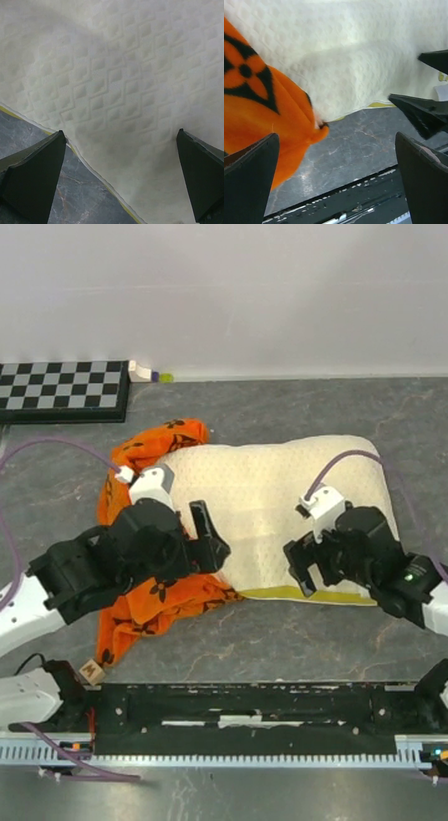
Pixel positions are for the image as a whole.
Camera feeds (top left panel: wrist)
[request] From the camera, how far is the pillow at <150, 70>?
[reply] approx. 0.160 m
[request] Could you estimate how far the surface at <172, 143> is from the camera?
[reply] approx. 0.152 m
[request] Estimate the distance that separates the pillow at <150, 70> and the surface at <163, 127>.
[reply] approx. 0.046 m
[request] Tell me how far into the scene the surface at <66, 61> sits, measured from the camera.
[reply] approx. 0.158 m
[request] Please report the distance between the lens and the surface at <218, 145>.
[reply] approx. 0.153 m
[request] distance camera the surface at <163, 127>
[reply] approx. 0.152 m
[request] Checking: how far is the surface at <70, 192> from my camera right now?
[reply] approx. 0.245 m
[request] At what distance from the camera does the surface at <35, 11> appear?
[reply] approx. 0.164 m
